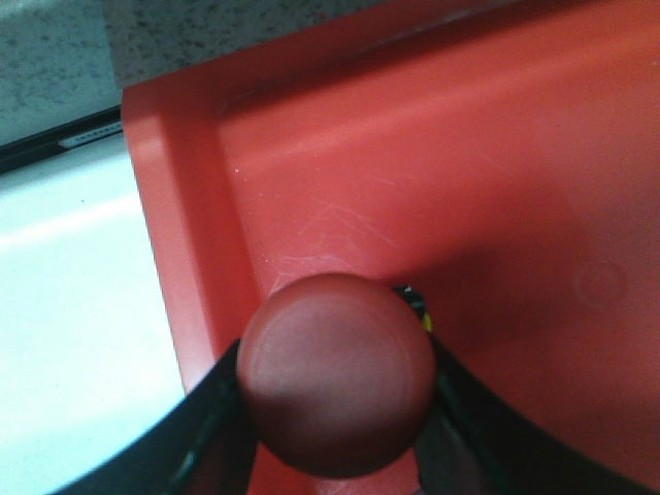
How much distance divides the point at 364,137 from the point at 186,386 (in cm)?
9.8

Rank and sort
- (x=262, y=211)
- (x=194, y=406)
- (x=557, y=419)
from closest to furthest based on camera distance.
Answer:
(x=194, y=406), (x=557, y=419), (x=262, y=211)

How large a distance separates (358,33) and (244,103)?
0.152ft

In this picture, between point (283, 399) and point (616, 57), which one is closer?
point (283, 399)

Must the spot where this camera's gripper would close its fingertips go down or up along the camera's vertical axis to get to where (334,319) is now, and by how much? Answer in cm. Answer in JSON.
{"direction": "up", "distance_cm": 1.7}

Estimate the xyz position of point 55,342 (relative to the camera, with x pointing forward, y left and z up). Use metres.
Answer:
(0.183, 0.100, -0.038)

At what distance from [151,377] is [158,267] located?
4.6 centimetres

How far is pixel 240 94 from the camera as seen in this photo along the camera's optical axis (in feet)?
0.591

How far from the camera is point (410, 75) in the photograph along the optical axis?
0.569ft

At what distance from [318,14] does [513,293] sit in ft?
0.345

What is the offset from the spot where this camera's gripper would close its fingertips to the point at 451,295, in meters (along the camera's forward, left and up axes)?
(0.044, -0.037, 0.013)

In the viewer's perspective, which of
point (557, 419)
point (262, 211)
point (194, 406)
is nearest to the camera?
point (194, 406)

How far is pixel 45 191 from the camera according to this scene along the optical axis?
192 millimetres

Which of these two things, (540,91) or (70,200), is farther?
(70,200)

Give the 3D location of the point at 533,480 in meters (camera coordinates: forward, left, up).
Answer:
(0.062, -0.024, -0.029)

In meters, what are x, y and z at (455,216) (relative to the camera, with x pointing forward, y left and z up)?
(0.166, -0.040, 0.007)

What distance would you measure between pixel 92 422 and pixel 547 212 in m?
0.170

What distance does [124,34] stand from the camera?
0.151 meters

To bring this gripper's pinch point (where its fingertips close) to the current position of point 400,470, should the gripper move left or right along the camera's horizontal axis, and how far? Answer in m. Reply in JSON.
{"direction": "right", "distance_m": 0.020}

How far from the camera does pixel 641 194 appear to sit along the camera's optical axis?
16.0 cm

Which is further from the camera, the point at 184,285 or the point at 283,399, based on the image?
the point at 184,285

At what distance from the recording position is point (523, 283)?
0.159 m

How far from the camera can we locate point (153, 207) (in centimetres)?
15.9

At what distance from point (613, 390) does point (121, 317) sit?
0.163 metres

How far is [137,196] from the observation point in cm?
18.7

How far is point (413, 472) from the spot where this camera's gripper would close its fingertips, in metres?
0.058

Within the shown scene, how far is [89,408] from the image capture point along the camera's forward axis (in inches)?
7.03
